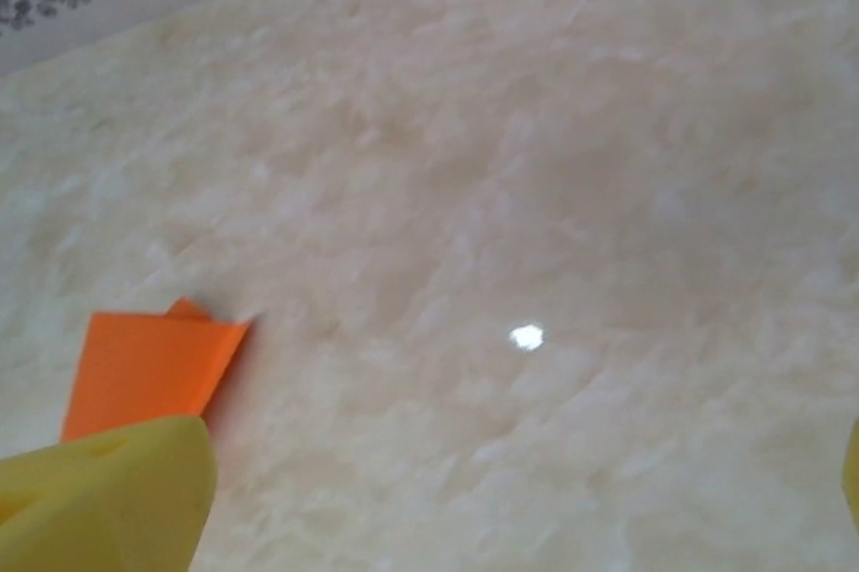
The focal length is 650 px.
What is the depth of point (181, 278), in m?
0.405
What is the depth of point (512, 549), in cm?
27.8
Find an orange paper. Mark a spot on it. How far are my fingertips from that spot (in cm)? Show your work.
Where the fingertips would meet: pixel (531, 447), depth ≈ 9.3 cm
Orange paper: pixel (149, 364), depth ≈ 35.3 cm
Forward = object depth - fingertip depth = 35.3 - 9.3 = 26.0 cm
Right of the fingertips ≈ -20.7 cm
Down from the fingertips ≈ 5.4 cm
Straight-line distance = √(forward² + right² + down²) = √(26.0² + (-20.7)² + 5.4²) = 33.7 cm
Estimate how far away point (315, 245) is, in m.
0.389
